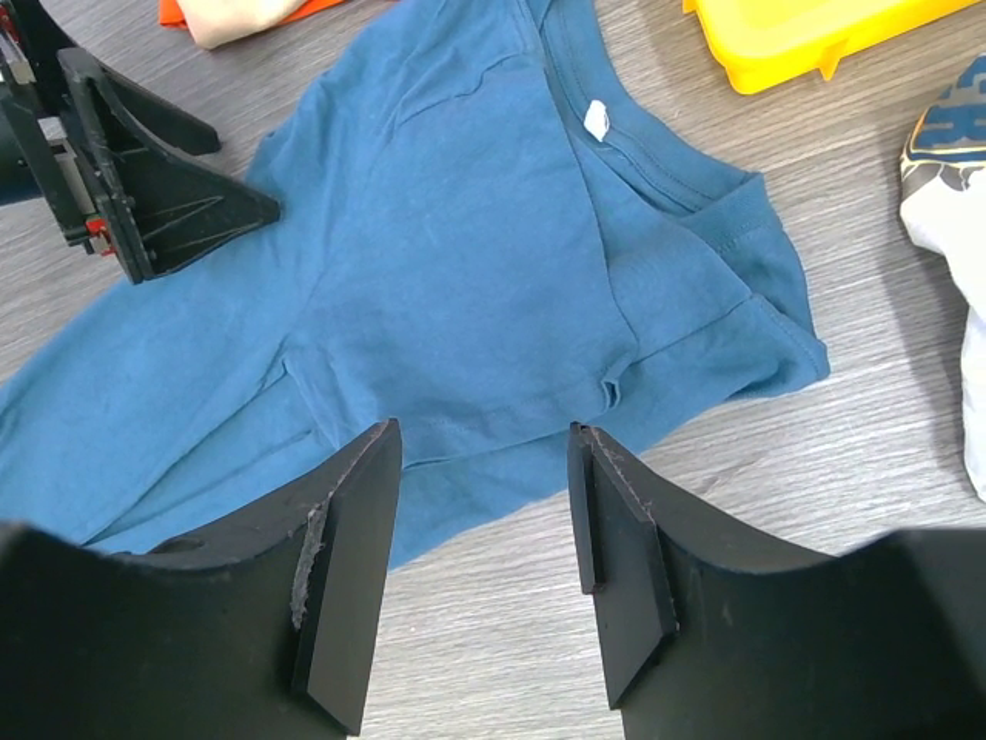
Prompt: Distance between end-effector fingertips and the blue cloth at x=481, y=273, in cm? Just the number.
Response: 18.9

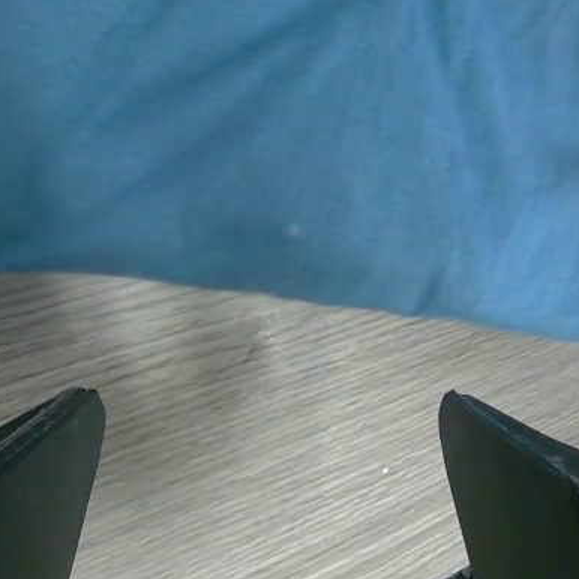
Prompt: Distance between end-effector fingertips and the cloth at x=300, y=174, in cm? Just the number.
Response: 6.1

